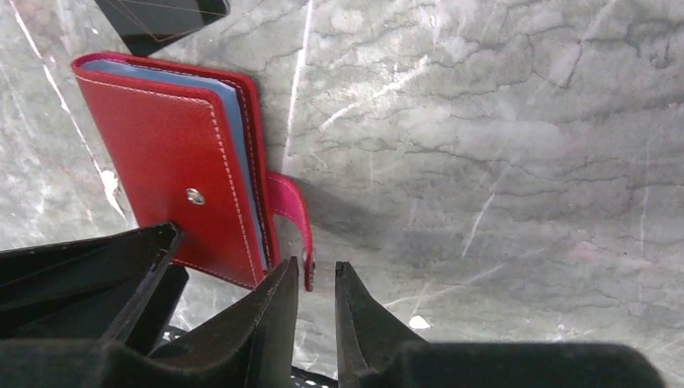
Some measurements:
For point (196, 40) versus point (524, 121), the deeper object is point (196, 40).
From the lens, point (500, 63) is about 123 millimeters away.
Point (506, 325) lies at roughly 179 millimeters from the camera.
The straight-line distance between point (524, 121) and point (506, 325) is 91 millimeters.
Between point (657, 277) and point (80, 174), the object deeper in the scene is point (80, 174).
